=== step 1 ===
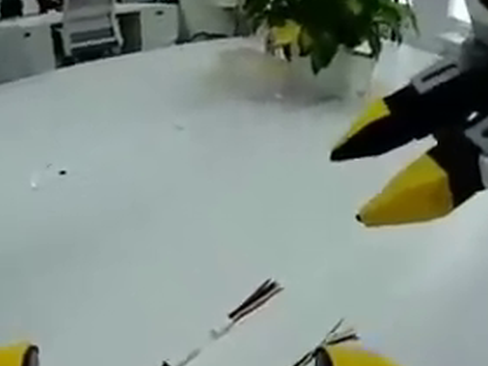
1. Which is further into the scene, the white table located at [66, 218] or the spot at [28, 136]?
the spot at [28, 136]
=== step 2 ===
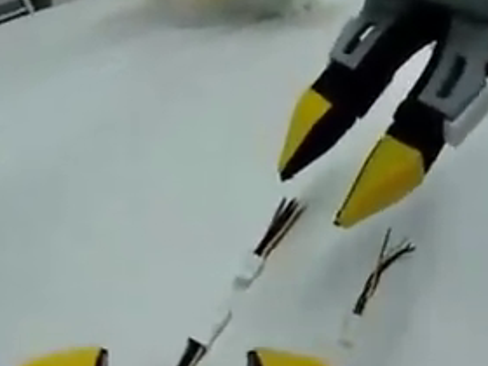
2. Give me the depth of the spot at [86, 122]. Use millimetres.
338 millimetres
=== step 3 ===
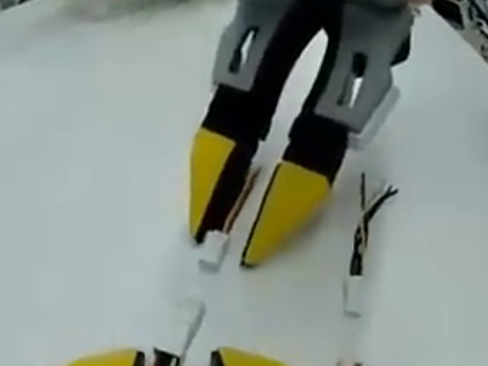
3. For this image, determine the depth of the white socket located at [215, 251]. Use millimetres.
162 millimetres
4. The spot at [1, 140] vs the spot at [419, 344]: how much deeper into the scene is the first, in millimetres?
117 millimetres
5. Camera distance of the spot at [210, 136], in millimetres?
164 millimetres
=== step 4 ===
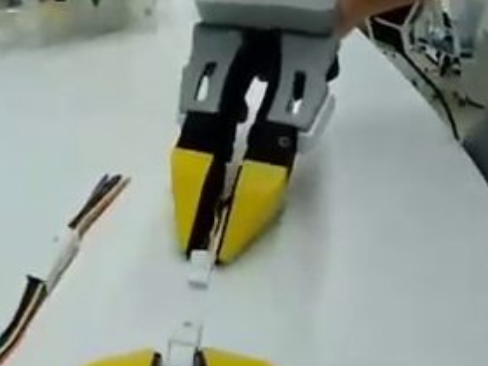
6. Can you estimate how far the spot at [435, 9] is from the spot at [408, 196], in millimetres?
3836 millimetres
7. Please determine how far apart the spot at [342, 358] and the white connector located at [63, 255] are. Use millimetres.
130 millimetres
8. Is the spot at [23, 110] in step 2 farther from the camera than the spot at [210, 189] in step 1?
no
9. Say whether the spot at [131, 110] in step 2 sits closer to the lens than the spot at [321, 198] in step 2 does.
no
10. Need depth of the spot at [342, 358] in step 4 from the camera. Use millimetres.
128 millimetres
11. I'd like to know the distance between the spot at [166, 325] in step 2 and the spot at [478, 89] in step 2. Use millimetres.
195 millimetres
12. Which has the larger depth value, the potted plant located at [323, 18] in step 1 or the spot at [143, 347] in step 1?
the potted plant located at [323, 18] in step 1
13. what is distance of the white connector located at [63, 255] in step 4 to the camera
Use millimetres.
153 millimetres
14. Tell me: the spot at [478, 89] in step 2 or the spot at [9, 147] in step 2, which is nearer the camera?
the spot at [478, 89] in step 2
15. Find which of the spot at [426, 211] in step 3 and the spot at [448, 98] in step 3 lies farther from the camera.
the spot at [448, 98] in step 3
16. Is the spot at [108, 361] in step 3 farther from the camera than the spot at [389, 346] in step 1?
no
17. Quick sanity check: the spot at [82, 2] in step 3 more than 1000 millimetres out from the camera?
no
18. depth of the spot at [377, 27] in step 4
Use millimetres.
2663 millimetres
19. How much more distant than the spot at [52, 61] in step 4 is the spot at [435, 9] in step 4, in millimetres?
2602 millimetres
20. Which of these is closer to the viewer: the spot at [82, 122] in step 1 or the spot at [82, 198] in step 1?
the spot at [82, 198] in step 1
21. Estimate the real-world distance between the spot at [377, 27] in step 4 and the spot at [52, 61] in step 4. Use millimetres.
2818 millimetres
